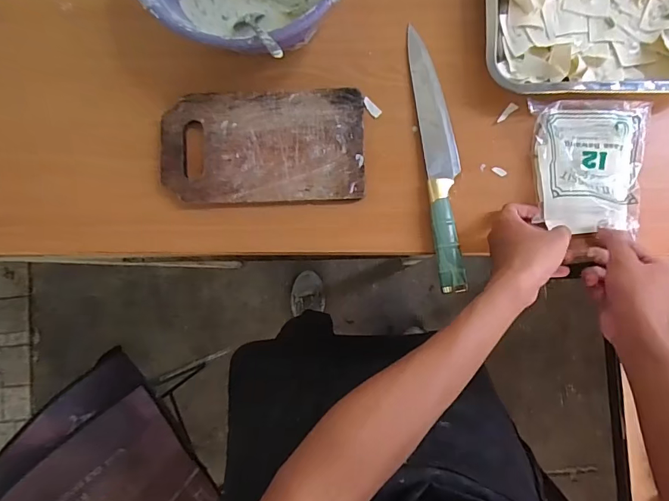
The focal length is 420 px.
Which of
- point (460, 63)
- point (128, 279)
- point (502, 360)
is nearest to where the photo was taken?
point (460, 63)

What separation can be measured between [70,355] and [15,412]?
328mm

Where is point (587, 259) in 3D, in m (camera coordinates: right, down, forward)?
(0.273, 0.010, 0.427)

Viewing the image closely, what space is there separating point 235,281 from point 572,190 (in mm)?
1227

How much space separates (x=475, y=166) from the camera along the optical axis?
0.480 metres

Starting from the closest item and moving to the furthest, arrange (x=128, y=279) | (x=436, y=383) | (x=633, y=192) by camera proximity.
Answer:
1. (x=436, y=383)
2. (x=633, y=192)
3. (x=128, y=279)

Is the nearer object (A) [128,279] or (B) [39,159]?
(B) [39,159]

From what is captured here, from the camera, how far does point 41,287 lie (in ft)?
4.964

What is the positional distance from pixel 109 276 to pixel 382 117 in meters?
1.302

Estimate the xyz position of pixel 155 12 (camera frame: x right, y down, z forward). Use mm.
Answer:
(-184, -247, 458)

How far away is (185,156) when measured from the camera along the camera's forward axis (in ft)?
1.731

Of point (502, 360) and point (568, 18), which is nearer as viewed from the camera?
point (568, 18)

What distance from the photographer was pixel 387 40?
1.701 ft

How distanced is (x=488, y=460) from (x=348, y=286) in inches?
39.01

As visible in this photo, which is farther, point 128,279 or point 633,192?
point 128,279

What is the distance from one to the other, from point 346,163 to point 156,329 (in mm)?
1236

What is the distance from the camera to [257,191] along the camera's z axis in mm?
508

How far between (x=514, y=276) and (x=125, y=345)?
1.425 metres

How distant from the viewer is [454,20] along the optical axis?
497mm

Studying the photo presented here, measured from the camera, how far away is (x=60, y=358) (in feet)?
4.800

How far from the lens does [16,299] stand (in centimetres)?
167.9

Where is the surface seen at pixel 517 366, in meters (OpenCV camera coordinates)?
(0.612, 0.387, 1.342)

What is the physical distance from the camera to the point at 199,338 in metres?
1.483
